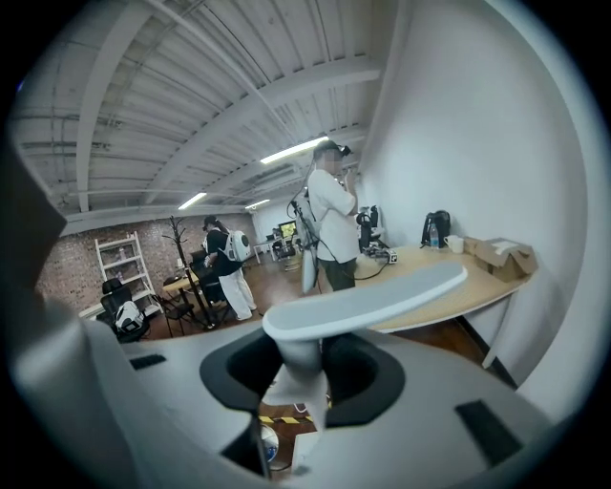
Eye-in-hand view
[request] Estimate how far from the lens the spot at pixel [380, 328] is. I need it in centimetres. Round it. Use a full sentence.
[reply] The spot at pixel [380, 328] lies at roughly 50 centimetres from the camera.
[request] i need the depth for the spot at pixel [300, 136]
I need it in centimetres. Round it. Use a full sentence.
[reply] Measured from the camera, the spot at pixel [300, 136] is 274 centimetres away.
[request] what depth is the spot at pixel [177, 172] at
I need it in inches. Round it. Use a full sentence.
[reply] The distance from the camera to the spot at pixel [177, 172] is 79 inches.
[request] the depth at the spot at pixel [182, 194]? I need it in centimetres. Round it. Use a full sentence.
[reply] The spot at pixel [182, 194] appears at a camera distance of 340 centimetres.
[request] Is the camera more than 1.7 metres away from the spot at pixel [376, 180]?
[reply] yes
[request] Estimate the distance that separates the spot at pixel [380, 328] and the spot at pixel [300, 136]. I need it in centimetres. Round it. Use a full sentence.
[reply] The distance of the spot at pixel [380, 328] from the spot at pixel [300, 136] is about 348 centimetres.
